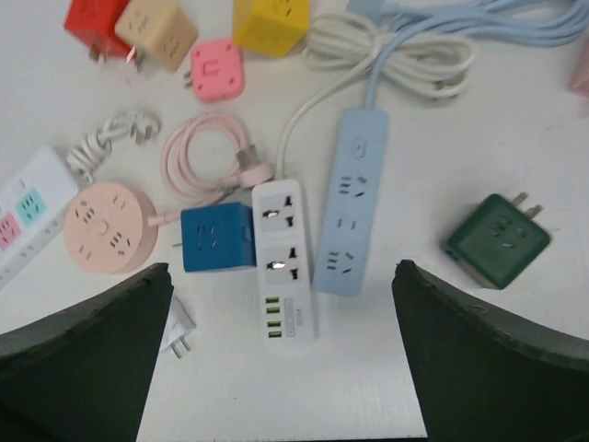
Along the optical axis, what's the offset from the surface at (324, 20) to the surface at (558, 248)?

about -63 mm

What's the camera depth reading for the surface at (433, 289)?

about 114 mm

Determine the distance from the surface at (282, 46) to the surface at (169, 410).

about 397 mm

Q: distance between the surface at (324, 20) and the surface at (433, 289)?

about 376 mm

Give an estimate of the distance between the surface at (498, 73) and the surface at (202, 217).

about 312 mm

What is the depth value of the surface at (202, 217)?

about 367 mm

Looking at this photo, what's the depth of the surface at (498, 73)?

about 383 mm

